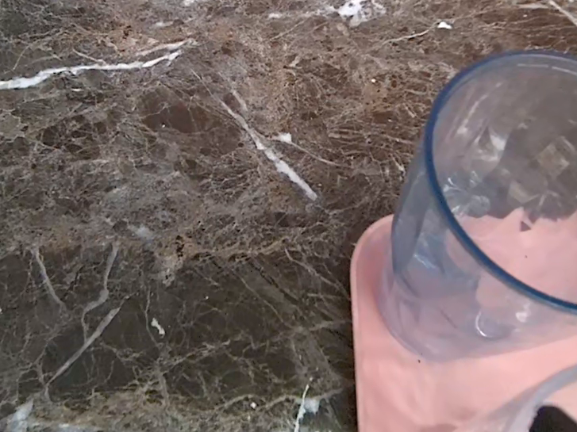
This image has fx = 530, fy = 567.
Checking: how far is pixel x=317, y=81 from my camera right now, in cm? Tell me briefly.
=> Looks like 34.5 cm.
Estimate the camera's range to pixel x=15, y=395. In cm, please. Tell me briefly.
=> 26.8 cm or so.
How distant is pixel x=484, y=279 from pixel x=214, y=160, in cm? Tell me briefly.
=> Looks like 19.7 cm.
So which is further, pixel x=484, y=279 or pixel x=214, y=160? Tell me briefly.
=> Pixel x=214, y=160, by depth.
